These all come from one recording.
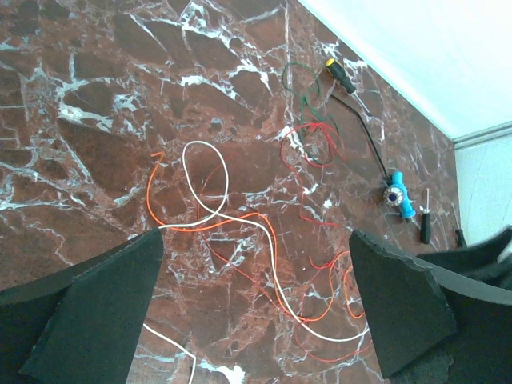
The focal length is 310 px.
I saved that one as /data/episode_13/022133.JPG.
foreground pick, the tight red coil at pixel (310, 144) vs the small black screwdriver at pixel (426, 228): the tight red coil
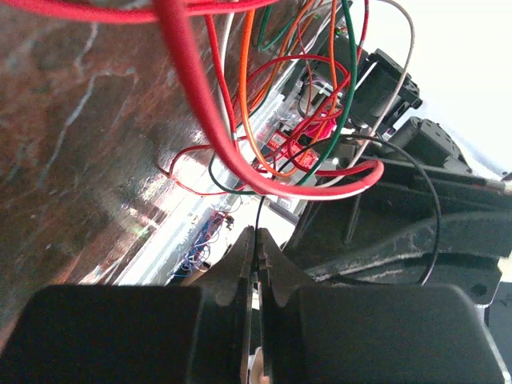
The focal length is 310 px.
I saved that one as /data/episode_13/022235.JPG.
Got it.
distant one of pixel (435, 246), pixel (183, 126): pixel (435, 246)
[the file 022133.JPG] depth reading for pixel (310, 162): 51.6 centimeters
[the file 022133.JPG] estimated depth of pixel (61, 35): 32.2 centimeters
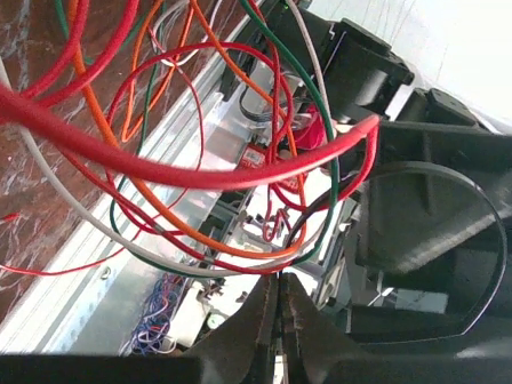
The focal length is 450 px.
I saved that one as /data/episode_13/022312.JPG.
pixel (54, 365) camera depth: 3.4 centimeters
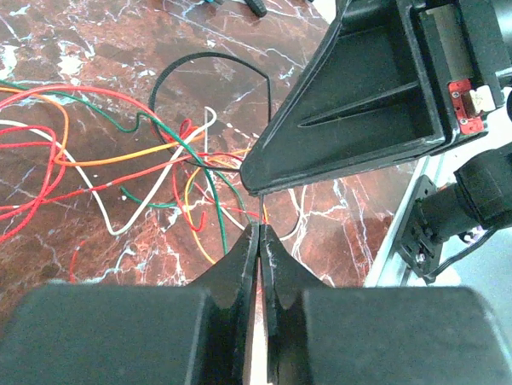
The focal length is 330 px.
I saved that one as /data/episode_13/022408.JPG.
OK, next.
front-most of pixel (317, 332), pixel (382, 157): pixel (317, 332)
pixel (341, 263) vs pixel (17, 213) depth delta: 13.7 centimeters
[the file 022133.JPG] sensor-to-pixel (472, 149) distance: 91.6 centimeters
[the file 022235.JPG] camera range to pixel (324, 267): 13.0 centimeters
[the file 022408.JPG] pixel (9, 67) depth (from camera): 23.6 centimeters
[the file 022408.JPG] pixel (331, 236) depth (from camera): 34.4 centimeters
